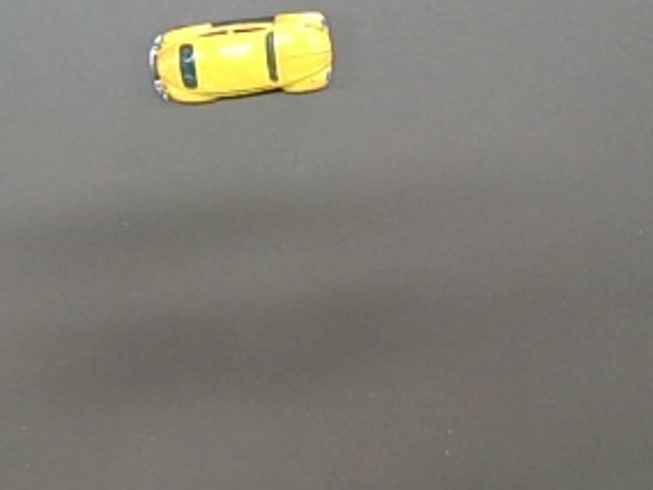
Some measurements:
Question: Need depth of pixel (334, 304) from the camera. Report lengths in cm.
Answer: roughly 59.6 cm

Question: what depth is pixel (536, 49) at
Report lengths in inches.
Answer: roughly 22.3 in

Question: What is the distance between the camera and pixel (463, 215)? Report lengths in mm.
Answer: roughly 590 mm

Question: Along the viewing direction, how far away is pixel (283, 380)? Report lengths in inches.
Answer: roughly 23.9 in

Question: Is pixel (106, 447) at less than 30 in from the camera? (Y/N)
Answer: Y

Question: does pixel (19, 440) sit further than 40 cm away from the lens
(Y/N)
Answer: Y

